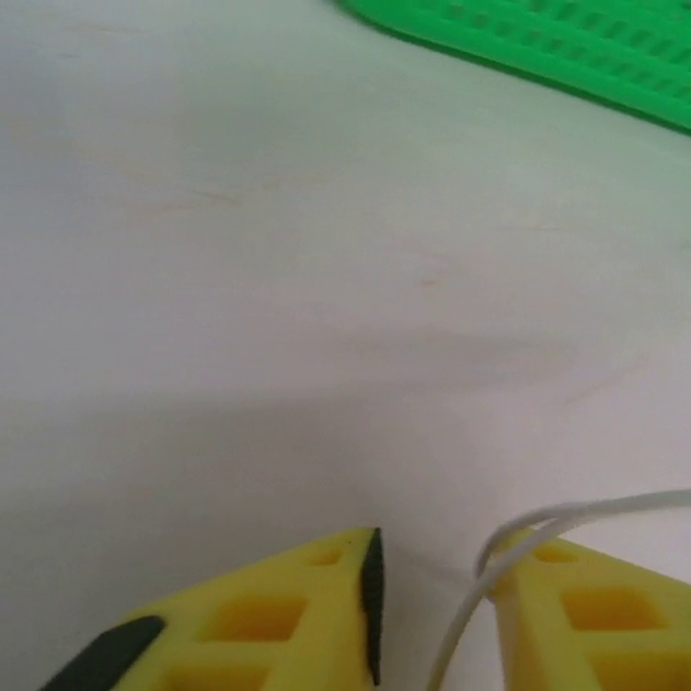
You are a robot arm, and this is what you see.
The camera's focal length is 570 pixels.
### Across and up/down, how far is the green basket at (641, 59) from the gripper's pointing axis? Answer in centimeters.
Right: 6 centimeters and up: 8 centimeters.

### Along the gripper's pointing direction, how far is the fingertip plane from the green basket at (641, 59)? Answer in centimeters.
10 centimeters.

